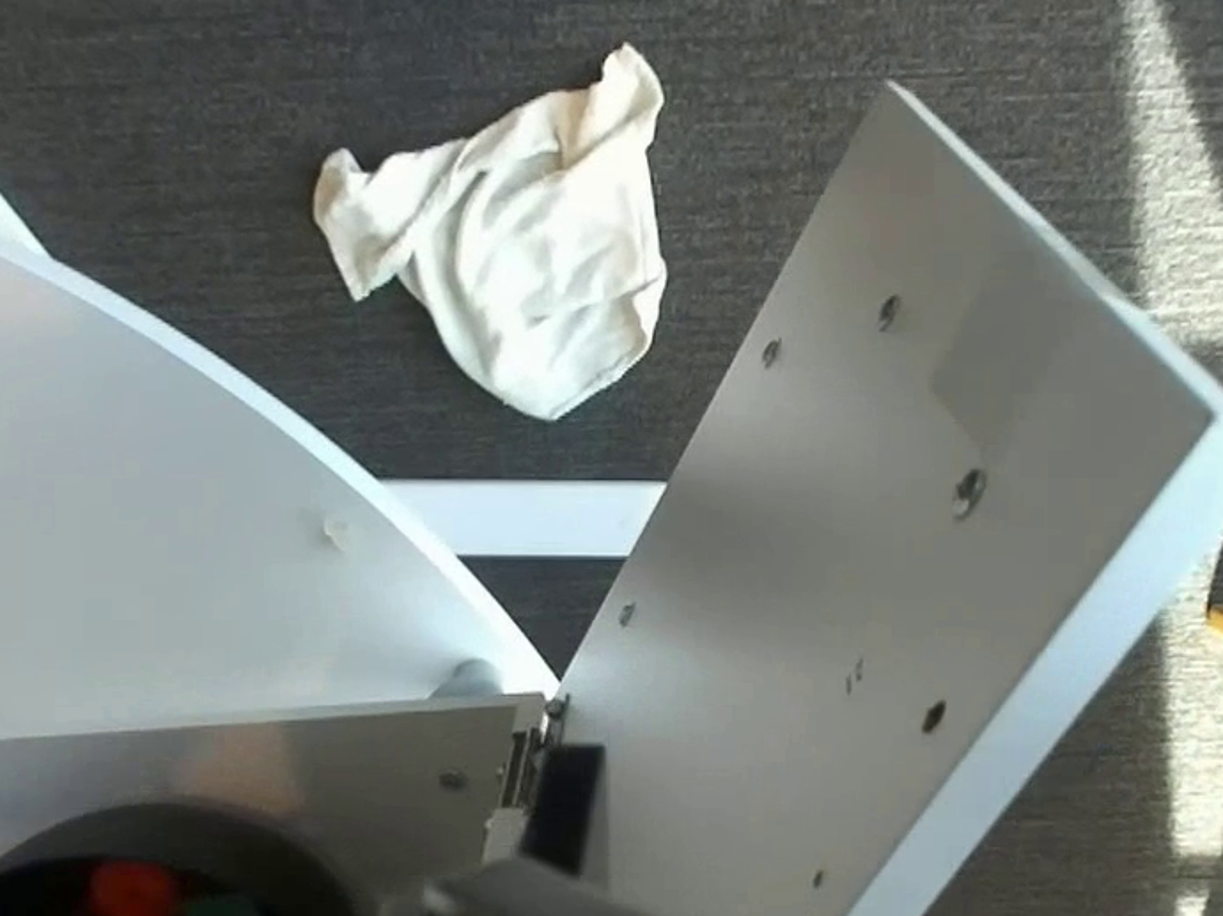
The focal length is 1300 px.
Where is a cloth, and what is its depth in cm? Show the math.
Position in the image: (506, 222)
Endpoints: (481, 133), (580, 403)
Apparent size = √((580 − 481)² + (403 − 133)²) = 288 px
Real size ≈ 28.1 cm
Depth = focal length × real size / apparent size = 1300 × 28.1 / 288 = 126.8 cm
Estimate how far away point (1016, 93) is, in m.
1.295
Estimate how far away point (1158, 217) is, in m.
1.384
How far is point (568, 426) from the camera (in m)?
1.421
